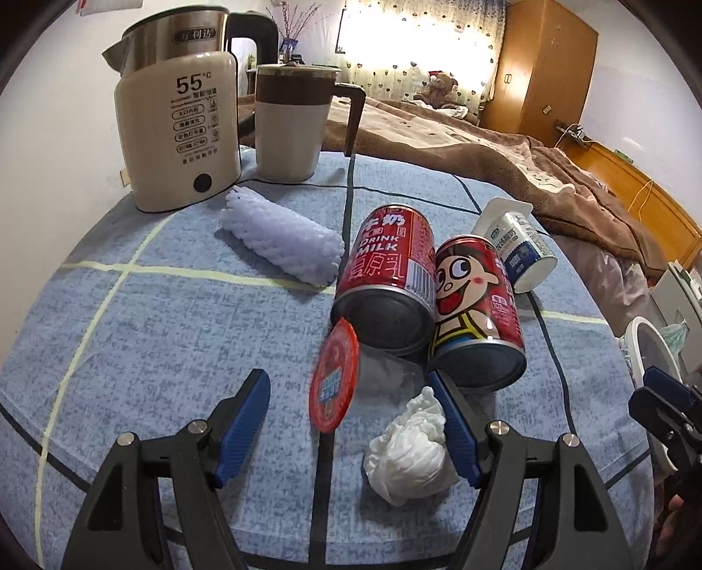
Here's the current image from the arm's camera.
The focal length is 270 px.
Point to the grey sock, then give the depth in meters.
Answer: can't see any grey sock
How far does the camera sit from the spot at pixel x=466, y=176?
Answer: around 0.482 m
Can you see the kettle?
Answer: yes
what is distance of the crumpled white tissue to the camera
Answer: around 0.081 m
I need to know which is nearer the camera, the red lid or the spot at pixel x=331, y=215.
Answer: the red lid
